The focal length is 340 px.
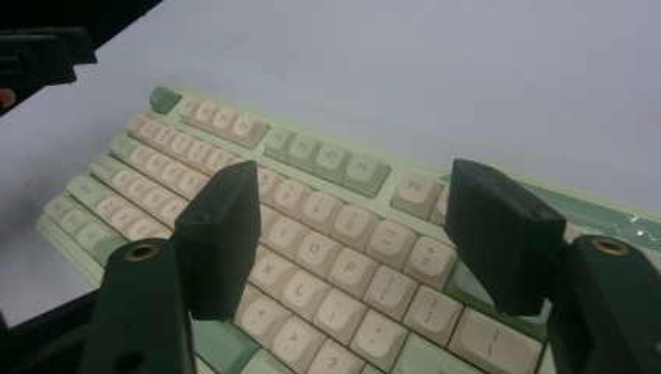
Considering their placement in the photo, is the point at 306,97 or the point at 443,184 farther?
the point at 306,97

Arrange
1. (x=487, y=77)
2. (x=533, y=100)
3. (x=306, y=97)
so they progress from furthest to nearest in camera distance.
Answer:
(x=306, y=97), (x=487, y=77), (x=533, y=100)

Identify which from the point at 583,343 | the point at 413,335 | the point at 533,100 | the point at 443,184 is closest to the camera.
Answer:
the point at 583,343

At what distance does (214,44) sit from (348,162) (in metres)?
0.271

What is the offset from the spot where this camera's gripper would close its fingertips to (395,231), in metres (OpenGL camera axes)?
(0.020, -0.013, -0.035)

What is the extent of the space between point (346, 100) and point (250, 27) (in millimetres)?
182

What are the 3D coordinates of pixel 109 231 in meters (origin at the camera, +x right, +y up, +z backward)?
(-0.132, -0.027, -0.202)

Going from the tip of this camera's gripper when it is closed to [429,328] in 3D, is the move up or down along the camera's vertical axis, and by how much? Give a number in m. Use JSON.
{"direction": "down", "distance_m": 0.046}

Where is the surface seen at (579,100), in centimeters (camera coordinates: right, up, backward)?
(15.4, 5.3, -20.8)

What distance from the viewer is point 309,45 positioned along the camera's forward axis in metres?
0.316

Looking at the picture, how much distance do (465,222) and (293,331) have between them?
84 mm

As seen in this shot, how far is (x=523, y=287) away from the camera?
0.077 m

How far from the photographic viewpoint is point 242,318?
0.147 meters

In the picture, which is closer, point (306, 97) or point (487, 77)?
point (487, 77)

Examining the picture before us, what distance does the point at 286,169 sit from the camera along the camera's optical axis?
0.628 ft

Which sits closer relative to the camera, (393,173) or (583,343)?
(583,343)

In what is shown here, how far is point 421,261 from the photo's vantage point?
13.8 centimetres

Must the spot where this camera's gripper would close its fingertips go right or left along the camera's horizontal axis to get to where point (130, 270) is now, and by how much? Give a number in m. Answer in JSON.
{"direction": "left", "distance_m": 0.047}

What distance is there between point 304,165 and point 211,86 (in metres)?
0.183

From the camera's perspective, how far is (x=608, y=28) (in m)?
0.237

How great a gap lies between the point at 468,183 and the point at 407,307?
65 millimetres

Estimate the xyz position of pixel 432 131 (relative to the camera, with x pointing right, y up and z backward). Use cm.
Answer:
(6.7, 3.6, -22.2)

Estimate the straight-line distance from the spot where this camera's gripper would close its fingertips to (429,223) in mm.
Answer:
54

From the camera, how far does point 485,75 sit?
240 mm

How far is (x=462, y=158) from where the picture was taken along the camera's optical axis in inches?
8.05

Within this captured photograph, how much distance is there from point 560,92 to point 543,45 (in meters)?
0.051

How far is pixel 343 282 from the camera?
0.476 ft
